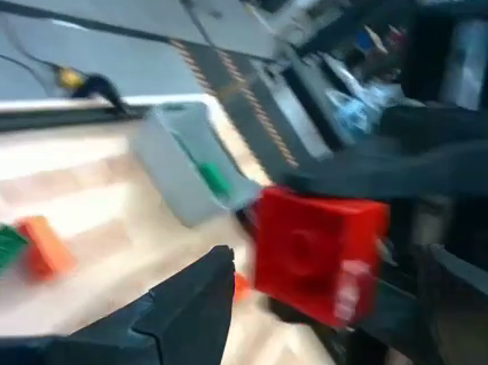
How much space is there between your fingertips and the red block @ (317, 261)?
0.9cm
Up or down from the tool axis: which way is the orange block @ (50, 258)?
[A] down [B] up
A
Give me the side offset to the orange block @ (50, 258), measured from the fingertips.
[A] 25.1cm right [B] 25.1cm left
B
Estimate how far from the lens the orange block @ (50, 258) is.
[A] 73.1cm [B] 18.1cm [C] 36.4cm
C
